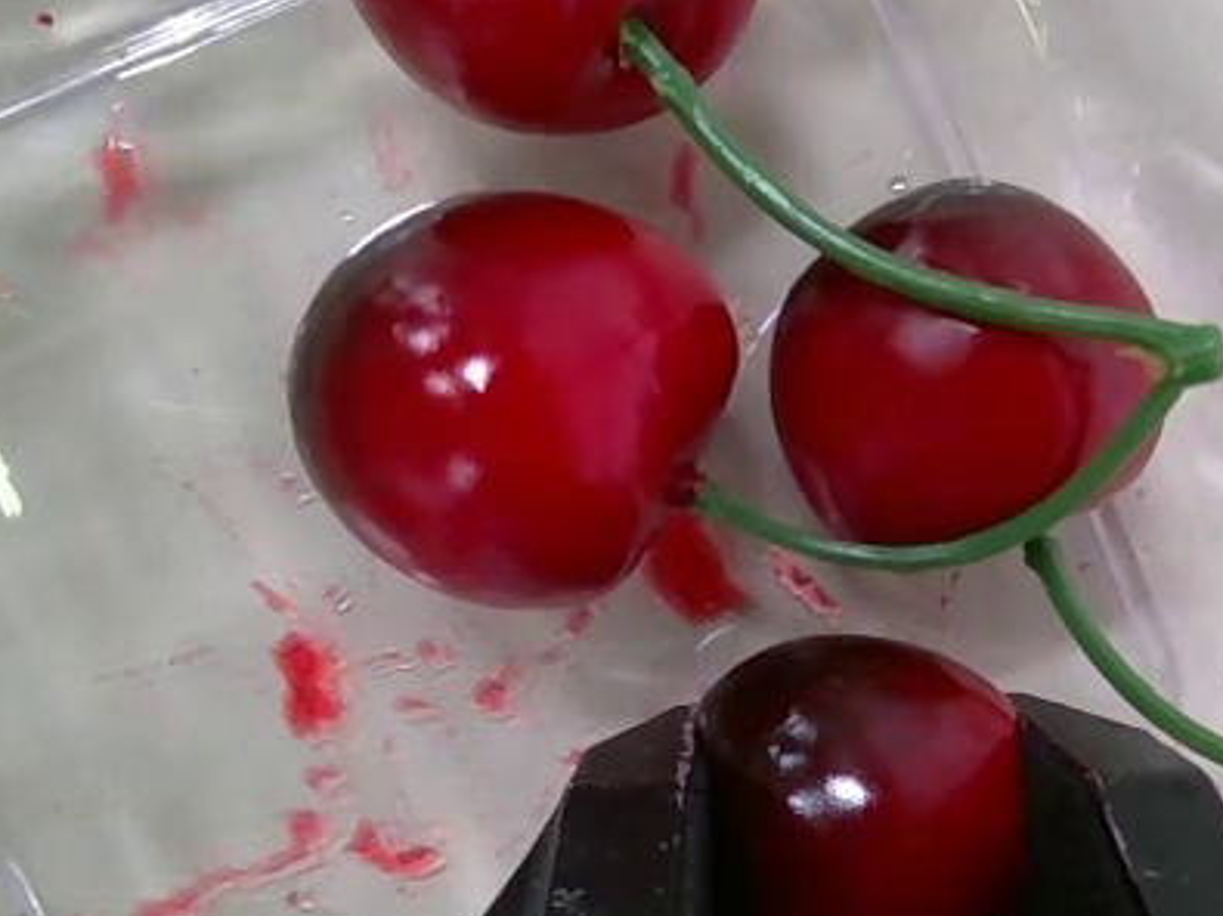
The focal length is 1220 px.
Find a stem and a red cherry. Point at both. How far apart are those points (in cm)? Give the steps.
Stem: at (1193, 348), depth ~ 8.3 cm
Red cherry: at (512, 375), depth ~ 8.3 cm
Offset across the image ~ 4.7 cm
Depth offset = 8.3 - 8.3 = 0.0 cm
Total distance = sqrt(offset across the image**2 + depth offset**2) = sqrt(4.7**2 + 0.0**2) = 4.7 cm
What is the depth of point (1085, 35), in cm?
11.4
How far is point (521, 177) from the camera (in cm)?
11.1
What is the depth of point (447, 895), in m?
0.118
